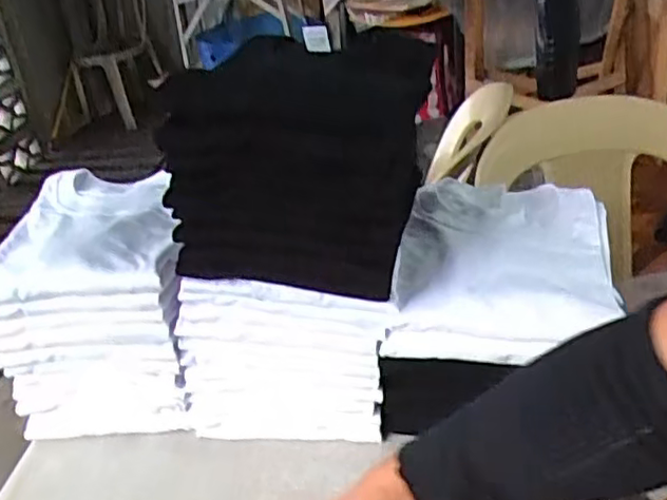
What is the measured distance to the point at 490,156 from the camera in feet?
4.168

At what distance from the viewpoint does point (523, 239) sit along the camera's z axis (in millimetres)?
748

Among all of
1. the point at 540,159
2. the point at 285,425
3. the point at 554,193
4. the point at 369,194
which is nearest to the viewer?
the point at 369,194

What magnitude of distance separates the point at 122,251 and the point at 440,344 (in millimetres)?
326

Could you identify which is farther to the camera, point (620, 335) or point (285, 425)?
point (285, 425)

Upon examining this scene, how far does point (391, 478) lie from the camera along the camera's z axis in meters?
0.479

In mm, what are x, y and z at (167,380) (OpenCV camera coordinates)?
(-175, 137, 703)

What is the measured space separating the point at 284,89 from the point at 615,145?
87.4cm

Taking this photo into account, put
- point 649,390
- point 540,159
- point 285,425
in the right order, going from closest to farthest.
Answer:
point 649,390 → point 285,425 → point 540,159

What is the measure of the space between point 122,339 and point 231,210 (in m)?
0.193

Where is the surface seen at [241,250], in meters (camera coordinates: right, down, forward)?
(-0.083, 0.000, 0.604)

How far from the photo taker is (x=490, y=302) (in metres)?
0.617

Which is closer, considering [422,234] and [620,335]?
[620,335]

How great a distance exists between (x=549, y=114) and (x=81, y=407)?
3.026 ft

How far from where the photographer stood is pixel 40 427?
2.469 feet

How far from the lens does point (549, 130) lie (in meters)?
1.241

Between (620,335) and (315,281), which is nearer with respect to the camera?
(620,335)

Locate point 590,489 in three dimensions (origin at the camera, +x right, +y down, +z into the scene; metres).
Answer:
(0.152, 0.142, 0.397)

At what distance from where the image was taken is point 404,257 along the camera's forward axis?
2.300 feet

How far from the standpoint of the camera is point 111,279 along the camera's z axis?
63.5 centimetres

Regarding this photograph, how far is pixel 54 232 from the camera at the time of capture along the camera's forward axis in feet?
2.355

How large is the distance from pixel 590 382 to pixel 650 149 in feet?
3.438

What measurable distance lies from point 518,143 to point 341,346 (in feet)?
2.492
